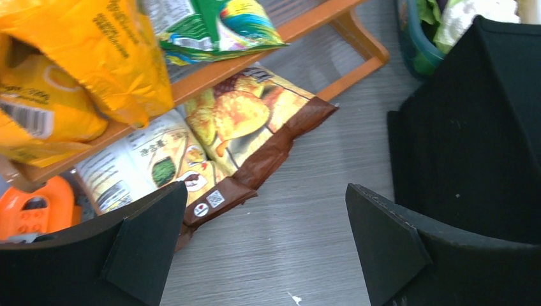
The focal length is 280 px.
If I add a logo on one half, which half makes it overlap the orange toy, left or right? Format: JSON
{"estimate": "left"}
Dragging a cursor across the photo from the left edge to the right edge, which would it pass first, the brown crisp pack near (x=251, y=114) or the orange toy? Format: JSON
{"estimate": "the orange toy"}
If the robot collected items in top-down order as shown in the photo, which of the orange toy or the green packet near (x=207, y=30) would be collected later? Format: JSON
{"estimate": "the orange toy"}
Trimming the image upward from its lower edge, which of the orange toy or the brown crisp pack is the last to be trimmed off? Format: JSON
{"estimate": "the brown crisp pack"}
